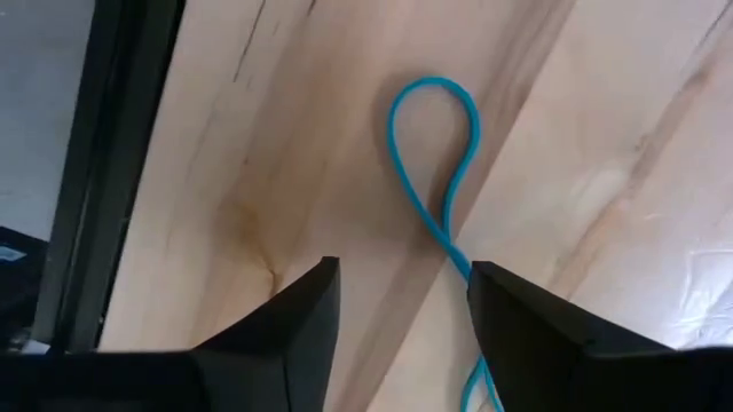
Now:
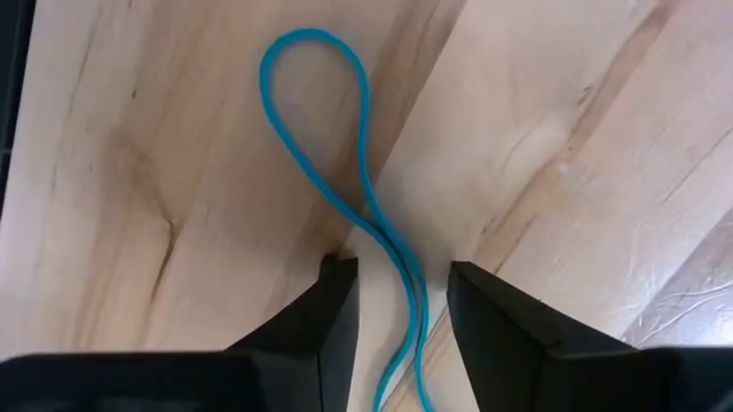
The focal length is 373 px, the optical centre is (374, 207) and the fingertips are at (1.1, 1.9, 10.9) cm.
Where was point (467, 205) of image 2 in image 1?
[544, 239]
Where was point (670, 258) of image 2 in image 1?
[721, 275]
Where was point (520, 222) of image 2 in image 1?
[589, 253]
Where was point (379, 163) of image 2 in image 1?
[469, 206]
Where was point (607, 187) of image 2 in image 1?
[663, 217]
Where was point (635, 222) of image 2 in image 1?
[689, 246]
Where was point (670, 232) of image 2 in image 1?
[719, 253]
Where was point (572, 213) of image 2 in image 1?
[634, 242]
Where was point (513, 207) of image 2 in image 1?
[583, 240]
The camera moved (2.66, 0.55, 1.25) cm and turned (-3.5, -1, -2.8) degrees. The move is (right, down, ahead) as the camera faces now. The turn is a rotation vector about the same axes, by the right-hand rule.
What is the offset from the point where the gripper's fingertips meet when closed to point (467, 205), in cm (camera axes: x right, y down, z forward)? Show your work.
Same point in image 1: (544, 239)
Lens distortion: small
Corrected for the turn = (544, 239) rotated by (3.5, 1, 2.8) degrees = (550, 225)
Parallax in x = 550 − 467 = 83 px
Pixels from centre = 550 − 374 = 176 px
Depth = (focal length × move right − pixels from centre × move ahead) ÷ parallax = (373 × 2.66 − 176 × 1.25) ÷ 83 = (992.18 − 220) ÷ 83 = 772.18 ÷ 83 = 9.3 cm
Right of the camera = (x − centre x) × depth ÷ focal length = (467 − 374) × 9.3 ÷ 373 = 2.3 cm
Down from the camera = (y − centre y) × depth ÷ focal length = (205 − 207) × 9.3 ÷ 373 = 0.0 cm
From the fingertips = (right, down, depth) − fingertips = (2.3, 0.0, 9.3) − (1.1, 1.9, 10.9) = (1.2, -1.9, -1.6) cm
Between the fingers? no
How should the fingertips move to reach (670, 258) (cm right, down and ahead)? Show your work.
Same point in image 1: (721, 275)
Lens distortion: small
Corrected for the turn = (721, 275) rotated by (3.5, 1, 2.8) degrees = (726, 270)
Parallax in x = 726 − 670 = 56 px
Pixels from centre = 726 − 374 = 352 px
Depth = (focal length × move right − pixels from centre × move ahead) ÷ parallax = (373 × 2.66 − 352 × 1.25) ÷ 56 = (992.18 − 440) ÷ 56 = 552.18 ÷ 56 = 9.9 cm
Right of the camera = (x − centre x) × depth ÷ focal length = (670 − 374) × 9.9 ÷ 373 = 7.9 cm
Down from the camera = (y − centre y) × depth ÷ focal length = (258 − 207) × 9.9 ÷ 373 = 1.4 cm
From the fingertips = (right, down, depth) − fingertips = (7.9, 1.4, 9.9) − (1.1, 1.9, 10.9) = (6.8, -0.5, -1.0) cm
Between the fingers? no
